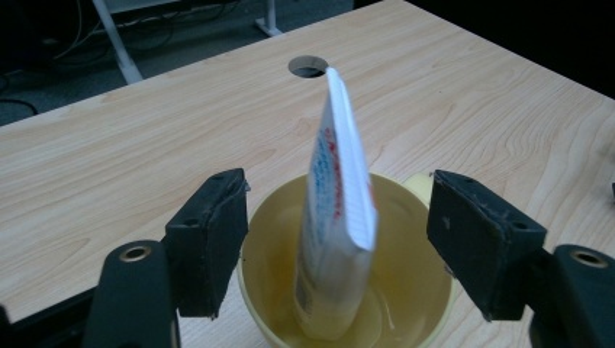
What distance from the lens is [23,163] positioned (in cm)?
27.5

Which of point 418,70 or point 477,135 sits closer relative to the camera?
point 477,135

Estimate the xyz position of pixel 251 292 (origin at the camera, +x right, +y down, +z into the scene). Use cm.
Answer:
(-2.3, 4.8, 12.7)

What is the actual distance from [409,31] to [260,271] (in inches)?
16.83

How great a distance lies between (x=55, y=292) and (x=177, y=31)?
1774 millimetres

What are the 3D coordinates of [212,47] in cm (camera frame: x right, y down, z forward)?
(-48.2, -64.4, 158.6)

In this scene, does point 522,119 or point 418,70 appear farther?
point 418,70

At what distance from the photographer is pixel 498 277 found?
69 mm

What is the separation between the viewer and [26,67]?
3.942 feet

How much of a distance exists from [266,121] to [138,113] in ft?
0.431

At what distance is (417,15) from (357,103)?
0.248 metres

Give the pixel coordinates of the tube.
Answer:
(334, 218)

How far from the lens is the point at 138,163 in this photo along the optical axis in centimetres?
28.0

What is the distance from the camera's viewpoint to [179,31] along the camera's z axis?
1.675m

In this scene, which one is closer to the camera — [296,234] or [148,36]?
[296,234]

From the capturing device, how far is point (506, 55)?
16.43 inches

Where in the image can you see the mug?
[277,305]

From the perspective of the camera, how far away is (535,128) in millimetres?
327

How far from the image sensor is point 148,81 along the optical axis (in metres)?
0.355

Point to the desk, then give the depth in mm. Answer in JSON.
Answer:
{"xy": [109, 161], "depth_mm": 280}
